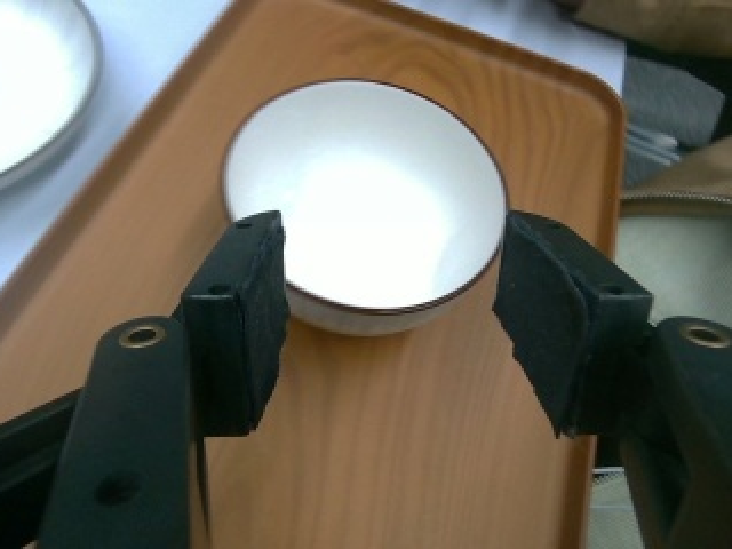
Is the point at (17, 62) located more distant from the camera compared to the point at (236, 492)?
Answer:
Yep
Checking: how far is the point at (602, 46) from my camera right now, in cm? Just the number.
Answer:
38.1
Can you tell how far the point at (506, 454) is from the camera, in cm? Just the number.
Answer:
22.3
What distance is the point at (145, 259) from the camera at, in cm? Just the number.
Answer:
23.9
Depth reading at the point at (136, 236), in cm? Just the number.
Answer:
24.4
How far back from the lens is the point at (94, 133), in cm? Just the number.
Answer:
27.0
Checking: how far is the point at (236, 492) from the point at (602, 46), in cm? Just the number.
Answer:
39.7
